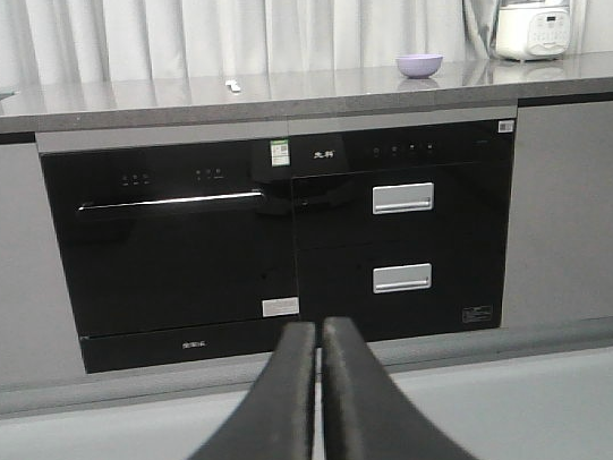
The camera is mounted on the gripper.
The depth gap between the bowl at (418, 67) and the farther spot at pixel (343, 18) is 0.35 meters.
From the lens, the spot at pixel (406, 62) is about 1.53 meters away.
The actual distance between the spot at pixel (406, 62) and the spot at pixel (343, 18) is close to 0.44 meters.
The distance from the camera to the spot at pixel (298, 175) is 1.41 meters.
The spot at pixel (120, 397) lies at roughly 1.60 meters from the camera.
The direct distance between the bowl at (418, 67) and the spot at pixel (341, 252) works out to 0.55 meters.
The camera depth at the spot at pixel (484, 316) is 1.64 meters.
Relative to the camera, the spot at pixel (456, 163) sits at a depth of 1.45 meters.
